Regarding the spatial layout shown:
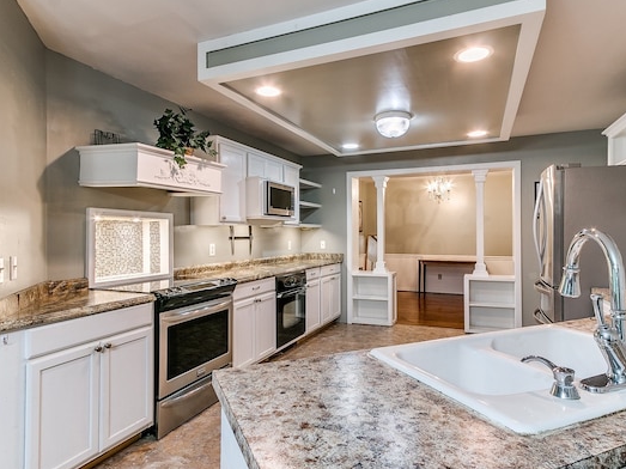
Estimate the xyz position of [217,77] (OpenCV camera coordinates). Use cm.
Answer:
(-57, -95, 229)

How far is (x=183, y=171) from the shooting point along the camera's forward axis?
289cm

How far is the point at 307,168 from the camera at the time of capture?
570 centimetres

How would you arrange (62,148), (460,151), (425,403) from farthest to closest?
(460,151)
(62,148)
(425,403)

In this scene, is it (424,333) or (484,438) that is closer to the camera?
(484,438)

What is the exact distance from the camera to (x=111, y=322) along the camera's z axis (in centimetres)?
217

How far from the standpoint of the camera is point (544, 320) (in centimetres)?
327

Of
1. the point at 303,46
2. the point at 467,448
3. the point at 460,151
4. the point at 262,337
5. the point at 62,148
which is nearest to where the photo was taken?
the point at 467,448

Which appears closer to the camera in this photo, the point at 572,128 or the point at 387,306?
the point at 572,128

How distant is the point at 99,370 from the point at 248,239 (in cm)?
242

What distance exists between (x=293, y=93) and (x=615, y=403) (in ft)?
8.29

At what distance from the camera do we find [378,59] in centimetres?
215

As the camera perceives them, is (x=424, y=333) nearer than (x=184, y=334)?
No

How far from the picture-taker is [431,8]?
1.75m

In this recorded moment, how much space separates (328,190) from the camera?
219 inches

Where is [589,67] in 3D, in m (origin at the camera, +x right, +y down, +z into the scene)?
(1.95, -1.18, 2.55)

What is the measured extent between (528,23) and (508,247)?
21.6 ft

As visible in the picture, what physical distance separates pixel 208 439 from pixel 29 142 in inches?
80.4

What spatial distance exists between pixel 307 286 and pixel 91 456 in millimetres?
2643

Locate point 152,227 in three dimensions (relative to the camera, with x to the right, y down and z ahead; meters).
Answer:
(-1.32, -0.06, 3.23)

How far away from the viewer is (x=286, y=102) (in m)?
2.94

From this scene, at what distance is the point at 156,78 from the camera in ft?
9.52

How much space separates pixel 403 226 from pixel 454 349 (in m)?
7.21
